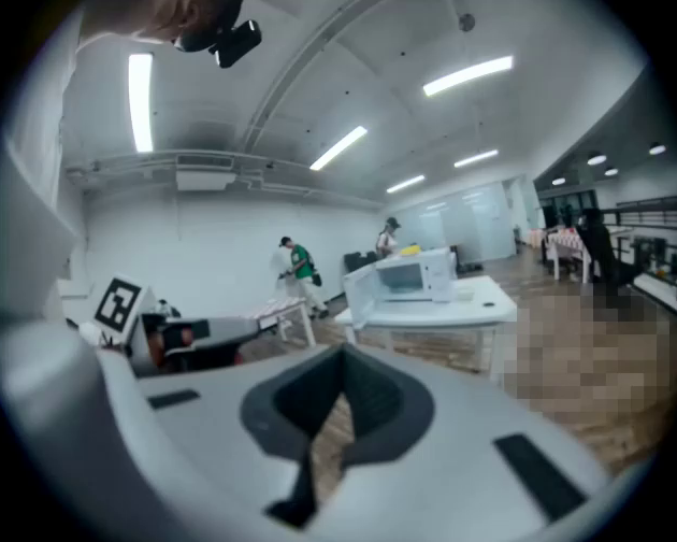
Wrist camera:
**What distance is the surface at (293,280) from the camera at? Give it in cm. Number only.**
365

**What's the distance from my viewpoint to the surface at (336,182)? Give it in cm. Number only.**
472

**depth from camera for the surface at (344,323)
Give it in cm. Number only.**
91

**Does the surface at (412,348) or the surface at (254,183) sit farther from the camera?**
surface at (254,183)

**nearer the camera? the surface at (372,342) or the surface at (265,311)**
surface at (265,311)

